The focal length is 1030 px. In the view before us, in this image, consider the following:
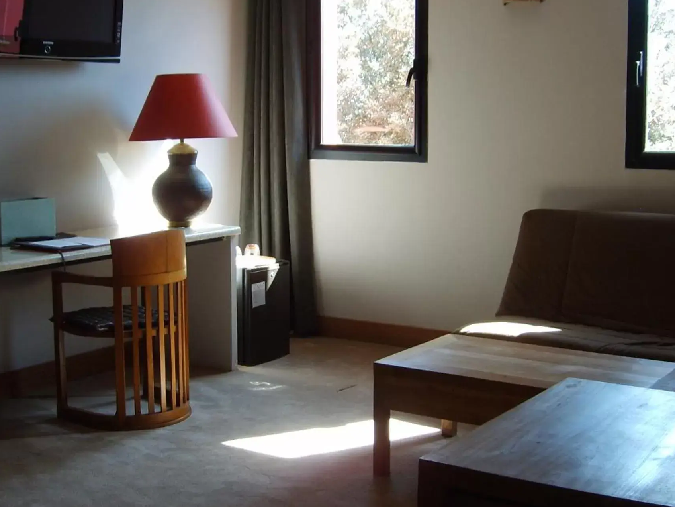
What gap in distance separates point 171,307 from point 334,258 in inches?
66.5

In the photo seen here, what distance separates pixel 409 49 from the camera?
17.2 ft

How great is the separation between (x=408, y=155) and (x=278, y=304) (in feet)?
3.29

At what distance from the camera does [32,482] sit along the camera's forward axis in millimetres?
3366

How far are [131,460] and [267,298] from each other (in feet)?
5.18

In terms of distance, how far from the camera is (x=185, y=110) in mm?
4535

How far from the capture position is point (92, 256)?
154 inches

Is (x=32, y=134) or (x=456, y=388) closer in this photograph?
(x=456, y=388)

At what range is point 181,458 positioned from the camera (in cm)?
362

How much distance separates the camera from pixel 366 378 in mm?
4728

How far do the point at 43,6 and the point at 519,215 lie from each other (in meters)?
2.38

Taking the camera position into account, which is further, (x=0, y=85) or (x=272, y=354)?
(x=272, y=354)

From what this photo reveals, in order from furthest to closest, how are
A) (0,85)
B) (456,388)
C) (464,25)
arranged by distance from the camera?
1. (464,25)
2. (0,85)
3. (456,388)

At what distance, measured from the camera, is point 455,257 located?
5166mm

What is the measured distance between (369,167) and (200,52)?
3.46 feet

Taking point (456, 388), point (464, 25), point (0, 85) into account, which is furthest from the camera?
point (464, 25)

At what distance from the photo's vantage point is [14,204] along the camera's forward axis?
4.06 metres

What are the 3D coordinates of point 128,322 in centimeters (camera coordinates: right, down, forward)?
(-80, 26, 394)

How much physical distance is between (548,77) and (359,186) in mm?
1140

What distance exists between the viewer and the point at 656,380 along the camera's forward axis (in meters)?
3.24

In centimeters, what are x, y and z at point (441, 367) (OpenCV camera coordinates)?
(34, 37, 341)

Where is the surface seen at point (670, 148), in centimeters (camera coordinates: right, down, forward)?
(146, -46, 463)

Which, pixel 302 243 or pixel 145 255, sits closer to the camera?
pixel 145 255
